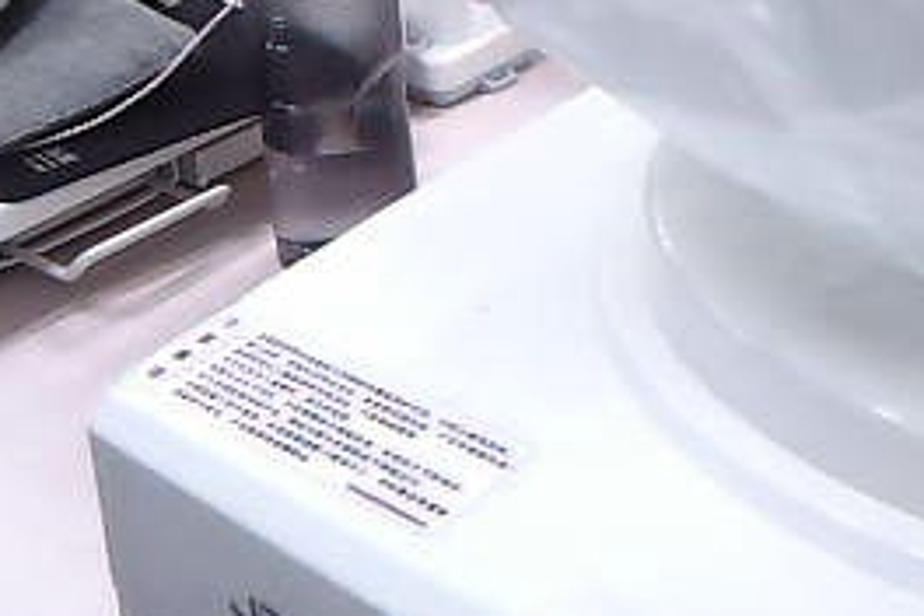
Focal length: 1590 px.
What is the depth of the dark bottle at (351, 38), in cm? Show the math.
Physical size ≈ 6.2 cm
Opposite edges: (263, 51), (401, 32)
Size in pixels = sqrt((401 - 263)^2 + (51 - 32)^2) = 139 px
Distance = focal length * physical size / size in pixels = 1590 * 6.2 / 139 = 70.9 cm
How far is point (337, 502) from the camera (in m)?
0.273
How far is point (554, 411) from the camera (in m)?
0.289
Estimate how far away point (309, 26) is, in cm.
69.1
